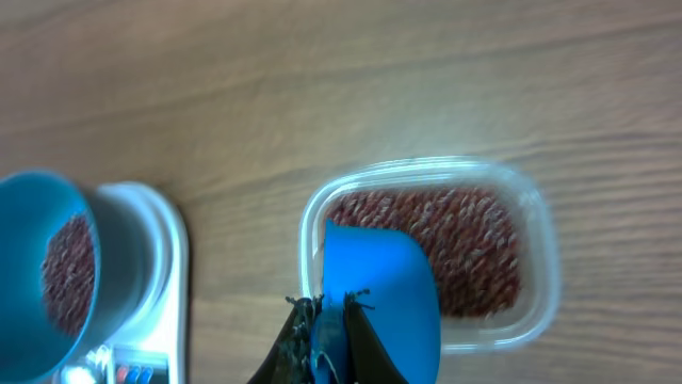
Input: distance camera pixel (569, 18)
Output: From the viewpoint of this photo, pixel (569, 18) is 0.281 metres away.
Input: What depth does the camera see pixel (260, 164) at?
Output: In camera coordinates, pixel (260, 164) has a depth of 0.343 metres.
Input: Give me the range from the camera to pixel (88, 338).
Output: Pixel (88, 338) has a depth from the camera of 0.253 metres.
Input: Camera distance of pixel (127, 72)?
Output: The depth of pixel (127, 72) is 0.412 metres.
